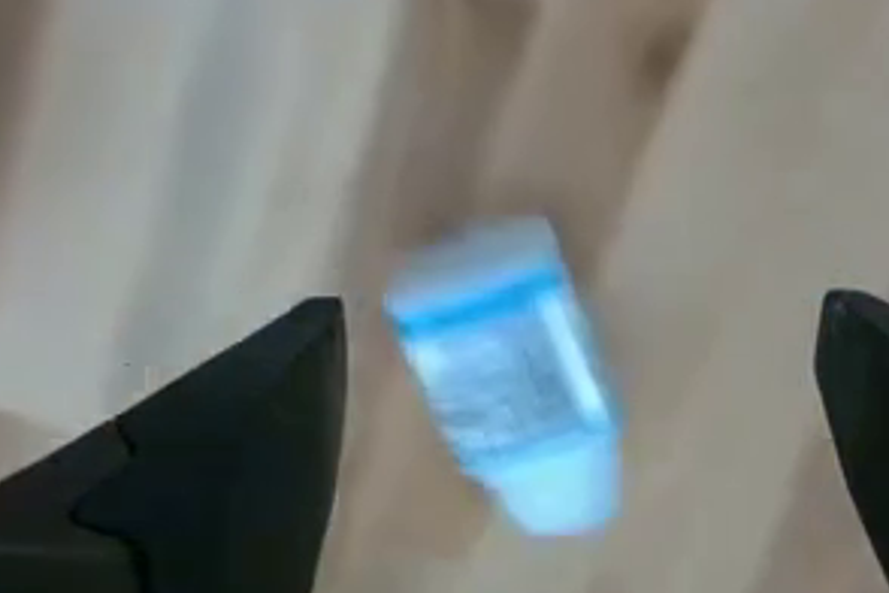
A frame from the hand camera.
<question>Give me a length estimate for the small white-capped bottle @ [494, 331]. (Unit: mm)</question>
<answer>roughly 93 mm</answer>
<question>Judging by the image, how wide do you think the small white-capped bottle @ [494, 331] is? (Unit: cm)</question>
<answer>roughly 4.8 cm</answer>
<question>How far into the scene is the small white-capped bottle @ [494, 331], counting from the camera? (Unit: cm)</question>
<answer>roughly 26.4 cm</answer>
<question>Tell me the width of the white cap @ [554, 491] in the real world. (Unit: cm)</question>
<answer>roughly 3.3 cm</answer>
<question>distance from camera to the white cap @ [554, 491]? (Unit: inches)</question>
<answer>roughly 11.0 in</answer>
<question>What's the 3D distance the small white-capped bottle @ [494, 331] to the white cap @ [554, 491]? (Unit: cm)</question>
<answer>roughly 5.4 cm</answer>
